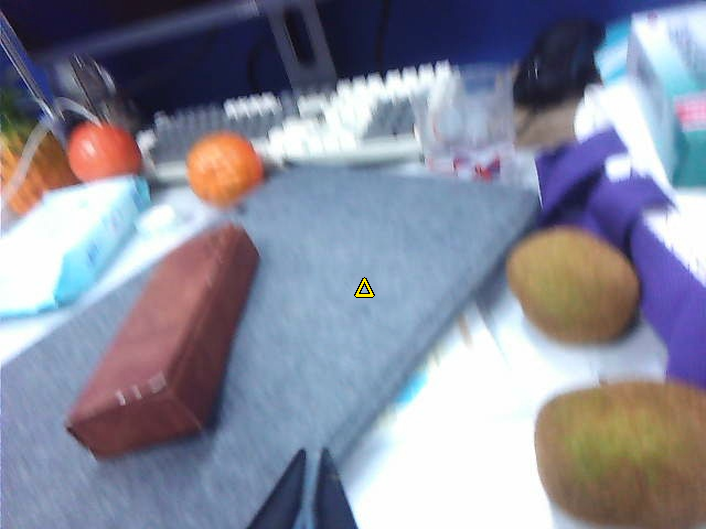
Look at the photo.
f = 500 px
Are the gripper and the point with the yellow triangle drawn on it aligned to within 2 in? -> No.
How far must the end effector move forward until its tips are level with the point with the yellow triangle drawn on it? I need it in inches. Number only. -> 7.5
